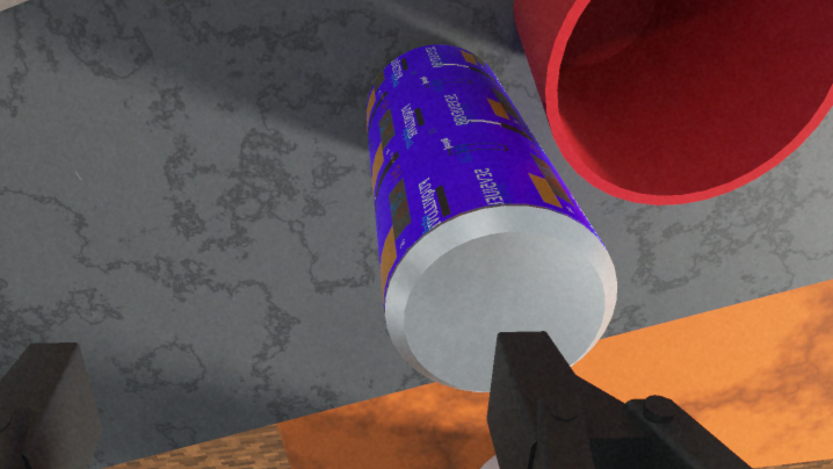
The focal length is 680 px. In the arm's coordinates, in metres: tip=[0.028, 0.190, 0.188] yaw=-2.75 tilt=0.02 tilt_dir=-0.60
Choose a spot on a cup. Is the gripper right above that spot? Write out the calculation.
Cup: at (678, 59)
Going straight down, the gripper lands at: (316, 102)
Gap right in the image ≈ 0.124 m
Gap up in the image ≈ 0.023 m
Image right, in the arm's axes = (cos(yaw), sin(yaw)) = (cos(-2.75), sin(-2.75)) = (-0.924, -0.382)
Image up, in the arm's axes = (-sin(yaw), cos(yaw)) = (0.382, -0.924)
Move = gap right × image right + gap up × image up = 0.124 × (-0.924, -0.382) + 0.023 × (0.382, -0.924) = (-0.106, -0.069) m
New position = tip + move = (0.028, 0.190) + (-0.106, -0.069) = (-0.078, 0.121) m
Length of the move = √((-0.106)² + (-0.069)²) = 0.126 m
Lined up (within 0.02 m)? 0.126 ≥ 0.02, so no
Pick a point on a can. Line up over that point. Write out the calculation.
Can: at (475, 223)
Going straight down, the gripper lands at: (316, 102)
Gap right in the image ≈ 0.038 m
Gap up in the image ≈ 0.020 m (measured parallel to the ground, though from here the point appears below the landing spot)
Image right, in the arm's axes = (cos(yaw), sin(yaw)) = (cos(-2.75), sin(-2.75)) = (-0.924, -0.382)
Image up, in the arm's axes = (-sin(yaw), cos(yaw)) = (0.382, -0.924)
Move = gap right × image right + gap up × image up = 0.038 × (-0.924, -0.382) + 0.020 × (0.382, -0.924) = (-0.027, -0.033) m
New position = tip + move = (0.028, 0.190) + (-0.027, -0.033) = (0.001, 0.157) m
Length of the move = √((-0.027)² + (-0.033)²) = 0.043 m
Lined up before the move (within 0.02 m)? 0.043 ≥ 0.02, so no
